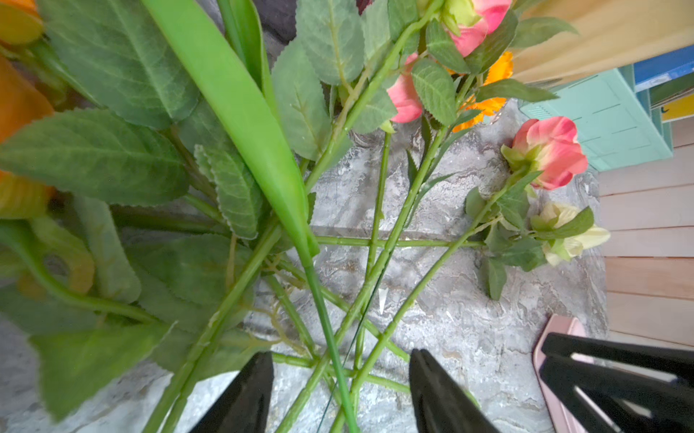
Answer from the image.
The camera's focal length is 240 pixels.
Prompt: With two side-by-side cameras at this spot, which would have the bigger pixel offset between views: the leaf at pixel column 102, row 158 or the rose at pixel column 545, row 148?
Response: the leaf

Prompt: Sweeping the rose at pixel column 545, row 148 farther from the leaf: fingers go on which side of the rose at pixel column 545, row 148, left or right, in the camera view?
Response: left

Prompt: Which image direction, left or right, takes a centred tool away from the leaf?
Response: right

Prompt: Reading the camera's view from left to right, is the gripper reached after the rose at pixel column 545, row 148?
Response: no

